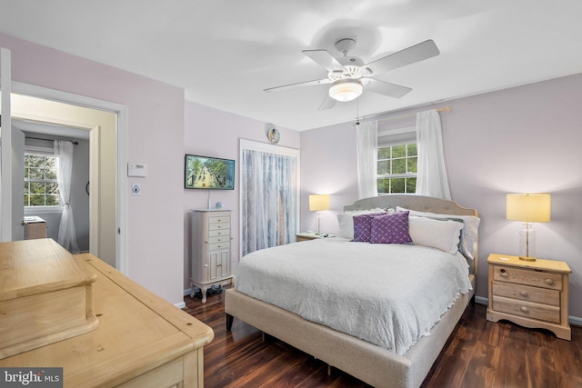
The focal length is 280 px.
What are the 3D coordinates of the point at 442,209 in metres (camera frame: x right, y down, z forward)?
(1.83, 0.19, 3.36)

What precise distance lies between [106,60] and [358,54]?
2.21 meters

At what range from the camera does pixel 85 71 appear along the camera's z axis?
2.43 m

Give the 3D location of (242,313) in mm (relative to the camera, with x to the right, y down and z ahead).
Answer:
(-428, 1057, 2443)

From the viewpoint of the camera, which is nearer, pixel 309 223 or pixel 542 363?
pixel 542 363

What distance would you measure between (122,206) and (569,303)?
452 centimetres

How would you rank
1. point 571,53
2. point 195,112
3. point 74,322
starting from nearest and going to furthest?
point 74,322 < point 571,53 < point 195,112

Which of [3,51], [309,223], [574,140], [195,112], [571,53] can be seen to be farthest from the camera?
[309,223]

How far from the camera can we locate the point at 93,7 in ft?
5.83

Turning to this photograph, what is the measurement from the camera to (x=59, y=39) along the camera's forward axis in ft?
7.01

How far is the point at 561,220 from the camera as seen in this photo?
279 centimetres

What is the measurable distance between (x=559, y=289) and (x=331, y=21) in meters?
2.99

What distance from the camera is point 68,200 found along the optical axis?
18.3 ft

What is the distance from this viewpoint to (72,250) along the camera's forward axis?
5523 millimetres

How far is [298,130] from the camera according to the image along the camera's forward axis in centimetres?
511

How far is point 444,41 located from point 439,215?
6.19 feet

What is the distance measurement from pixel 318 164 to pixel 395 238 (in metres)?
2.23

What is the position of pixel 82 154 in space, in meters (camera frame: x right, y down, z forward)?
(-4.37, -0.82, 5.81)

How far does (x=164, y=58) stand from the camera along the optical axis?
2422mm

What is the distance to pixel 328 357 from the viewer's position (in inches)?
72.9

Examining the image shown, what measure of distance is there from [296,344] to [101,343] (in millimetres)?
1754

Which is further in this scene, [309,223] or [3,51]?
[309,223]

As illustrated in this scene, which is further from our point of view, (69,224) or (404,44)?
(69,224)
